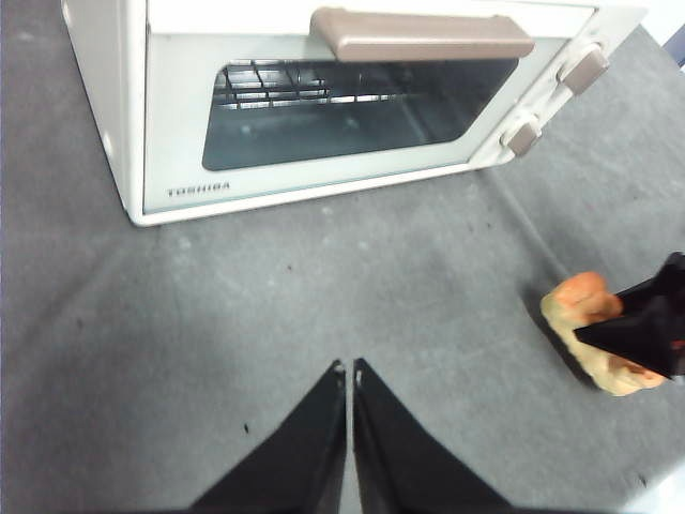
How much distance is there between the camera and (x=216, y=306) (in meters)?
0.342

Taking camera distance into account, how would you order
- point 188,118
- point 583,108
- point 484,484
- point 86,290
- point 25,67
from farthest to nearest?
point 583,108 > point 25,67 > point 86,290 > point 188,118 > point 484,484

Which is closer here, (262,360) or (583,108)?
(262,360)

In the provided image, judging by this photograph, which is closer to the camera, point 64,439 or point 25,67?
point 64,439

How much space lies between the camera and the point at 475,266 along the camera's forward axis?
0.453m

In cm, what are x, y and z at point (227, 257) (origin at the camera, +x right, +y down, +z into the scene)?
(-9.3, 0.0, 36.5)

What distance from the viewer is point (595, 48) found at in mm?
371

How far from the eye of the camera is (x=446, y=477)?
7.1 centimetres

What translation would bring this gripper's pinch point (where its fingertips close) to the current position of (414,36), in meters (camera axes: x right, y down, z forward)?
(0.032, -0.137, 0.111)

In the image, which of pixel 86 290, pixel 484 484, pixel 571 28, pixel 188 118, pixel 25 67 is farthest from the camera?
pixel 25 67

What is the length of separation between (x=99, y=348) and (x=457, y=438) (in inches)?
9.91

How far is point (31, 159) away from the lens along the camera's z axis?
1.147ft

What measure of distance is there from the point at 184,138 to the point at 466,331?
0.875 feet

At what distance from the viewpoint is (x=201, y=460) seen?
29.1cm

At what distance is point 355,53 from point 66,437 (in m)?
0.258

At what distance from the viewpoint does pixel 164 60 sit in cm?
22.1

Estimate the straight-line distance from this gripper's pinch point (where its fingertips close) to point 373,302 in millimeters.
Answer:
258

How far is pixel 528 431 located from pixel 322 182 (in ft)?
0.829

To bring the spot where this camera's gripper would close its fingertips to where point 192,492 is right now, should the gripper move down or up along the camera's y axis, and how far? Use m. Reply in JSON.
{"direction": "down", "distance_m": 0.108}

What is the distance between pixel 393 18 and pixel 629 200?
483 mm

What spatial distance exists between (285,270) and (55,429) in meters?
0.177

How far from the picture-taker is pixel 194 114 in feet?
0.849

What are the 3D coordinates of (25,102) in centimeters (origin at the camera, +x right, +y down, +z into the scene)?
(-24.8, -11.9, 37.1)

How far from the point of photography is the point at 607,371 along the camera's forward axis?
388 millimetres

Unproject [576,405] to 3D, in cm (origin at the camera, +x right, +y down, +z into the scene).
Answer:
(19.0, 12.4, 41.1)

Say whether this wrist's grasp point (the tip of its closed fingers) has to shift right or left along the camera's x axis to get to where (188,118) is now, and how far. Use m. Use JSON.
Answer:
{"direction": "left", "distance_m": 0.086}

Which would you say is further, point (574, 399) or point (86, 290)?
point (574, 399)
